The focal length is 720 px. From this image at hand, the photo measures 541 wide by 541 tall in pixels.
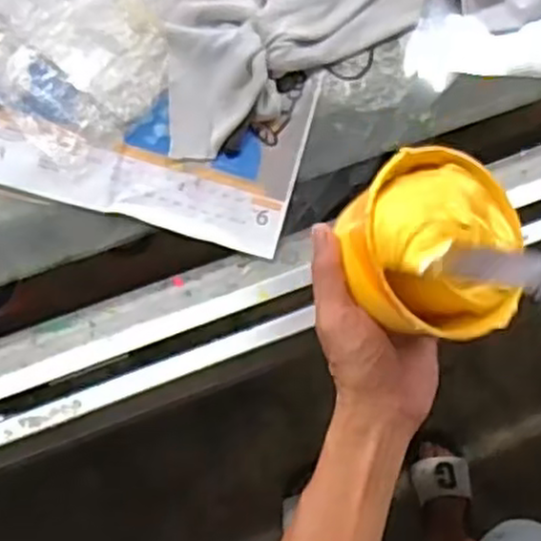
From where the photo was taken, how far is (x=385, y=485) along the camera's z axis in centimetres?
44.7

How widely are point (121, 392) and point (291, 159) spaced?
0.244 meters

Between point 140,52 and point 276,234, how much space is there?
0.184m

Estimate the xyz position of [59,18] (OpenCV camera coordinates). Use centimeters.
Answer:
(-16.4, -19.6, 65.5)

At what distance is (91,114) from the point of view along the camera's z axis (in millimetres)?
646

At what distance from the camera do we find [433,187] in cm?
43.6

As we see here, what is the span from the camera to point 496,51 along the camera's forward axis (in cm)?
66.6

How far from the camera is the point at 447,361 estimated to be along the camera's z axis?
4.408 feet

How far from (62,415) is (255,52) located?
1.076 ft

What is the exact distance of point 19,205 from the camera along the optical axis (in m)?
0.644

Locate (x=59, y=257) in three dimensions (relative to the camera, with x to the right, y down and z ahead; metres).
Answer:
(-0.170, -0.006, 0.640)

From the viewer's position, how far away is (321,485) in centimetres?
43.9

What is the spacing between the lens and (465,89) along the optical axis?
0.668 meters

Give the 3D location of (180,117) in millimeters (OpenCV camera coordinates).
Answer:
(-69, -121, 646)

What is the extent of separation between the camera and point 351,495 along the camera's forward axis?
1.426 feet
